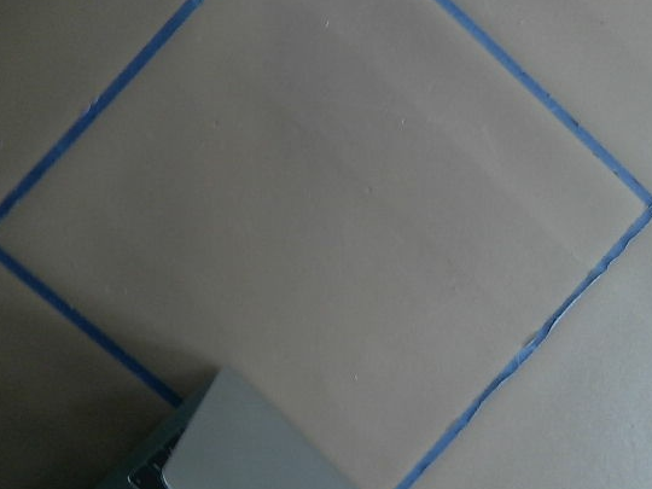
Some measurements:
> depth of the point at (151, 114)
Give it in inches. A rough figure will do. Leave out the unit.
18
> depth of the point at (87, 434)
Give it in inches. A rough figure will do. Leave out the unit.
18
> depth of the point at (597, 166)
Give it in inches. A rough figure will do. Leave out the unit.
19
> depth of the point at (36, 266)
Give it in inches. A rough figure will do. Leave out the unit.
18
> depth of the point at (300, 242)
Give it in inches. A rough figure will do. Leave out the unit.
18
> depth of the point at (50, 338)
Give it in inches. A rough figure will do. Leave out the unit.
18
